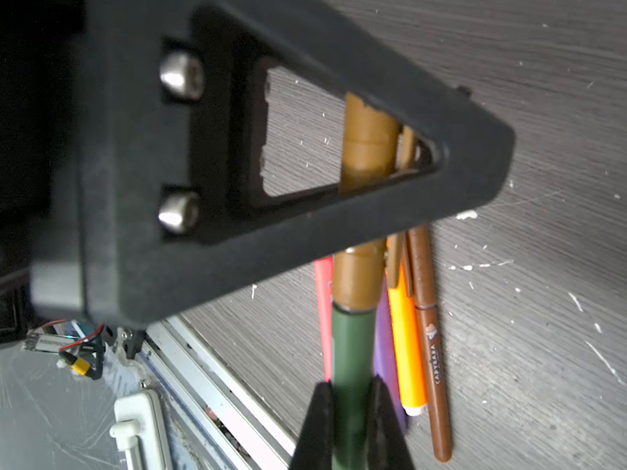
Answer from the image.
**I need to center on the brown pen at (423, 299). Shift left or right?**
Right

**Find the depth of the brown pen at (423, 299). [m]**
About 0.191 metres

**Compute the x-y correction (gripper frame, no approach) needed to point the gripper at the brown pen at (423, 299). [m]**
0.042 metres to the right and 0.043 metres down

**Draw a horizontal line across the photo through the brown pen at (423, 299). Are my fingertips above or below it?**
Below

